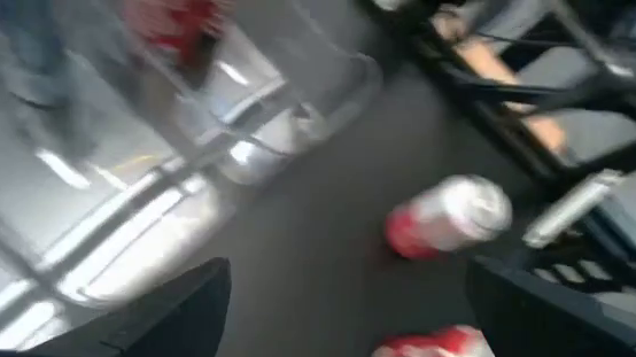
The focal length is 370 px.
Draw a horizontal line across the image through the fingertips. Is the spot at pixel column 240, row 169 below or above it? above
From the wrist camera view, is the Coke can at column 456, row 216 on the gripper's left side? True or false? false
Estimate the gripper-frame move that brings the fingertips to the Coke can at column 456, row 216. 12.5 cm right, then 6.9 cm down, then 23.3 cm forward
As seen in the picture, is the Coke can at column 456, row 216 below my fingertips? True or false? false
